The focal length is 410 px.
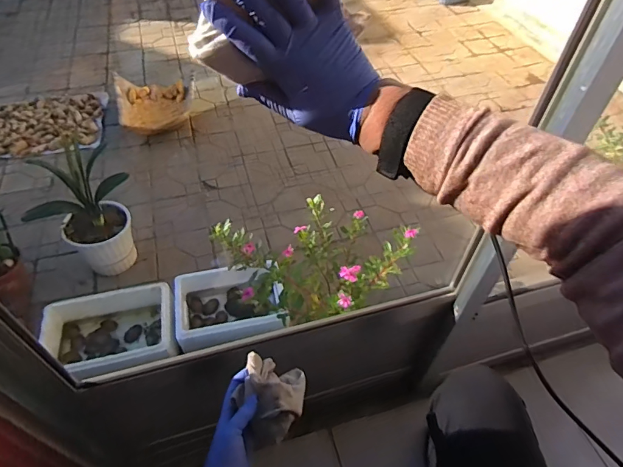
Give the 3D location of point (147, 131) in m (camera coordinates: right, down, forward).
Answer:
(-0.877, -0.548, 2.211)

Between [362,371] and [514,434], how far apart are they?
0.504m

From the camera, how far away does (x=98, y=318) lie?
1.533 meters

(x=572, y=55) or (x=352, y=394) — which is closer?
(x=572, y=55)

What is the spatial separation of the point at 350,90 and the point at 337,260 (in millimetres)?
1073

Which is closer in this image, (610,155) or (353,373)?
(353,373)

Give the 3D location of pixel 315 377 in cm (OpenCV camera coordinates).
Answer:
(1.0, 36.2, 103.7)

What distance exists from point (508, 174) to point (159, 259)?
64.91 inches

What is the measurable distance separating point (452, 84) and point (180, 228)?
1942mm

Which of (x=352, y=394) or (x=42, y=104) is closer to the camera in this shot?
(x=352, y=394)

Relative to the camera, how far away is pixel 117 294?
144.4cm

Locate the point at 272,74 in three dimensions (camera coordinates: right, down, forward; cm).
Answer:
(-3.2, -13.1, 34.1)

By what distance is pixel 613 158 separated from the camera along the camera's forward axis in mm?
1890

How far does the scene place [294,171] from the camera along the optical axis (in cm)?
211.3

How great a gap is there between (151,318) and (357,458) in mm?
901

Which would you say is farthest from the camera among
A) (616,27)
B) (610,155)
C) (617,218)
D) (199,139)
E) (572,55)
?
(199,139)

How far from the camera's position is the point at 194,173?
207.7 centimetres

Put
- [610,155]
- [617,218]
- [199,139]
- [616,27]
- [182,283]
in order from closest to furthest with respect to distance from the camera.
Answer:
[617,218] → [616,27] → [182,283] → [610,155] → [199,139]

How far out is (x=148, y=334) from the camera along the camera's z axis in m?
1.502

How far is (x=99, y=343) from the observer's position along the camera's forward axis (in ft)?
4.741

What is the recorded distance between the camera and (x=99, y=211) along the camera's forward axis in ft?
5.059

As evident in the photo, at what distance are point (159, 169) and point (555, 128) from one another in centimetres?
190.1

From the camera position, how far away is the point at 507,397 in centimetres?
61.2
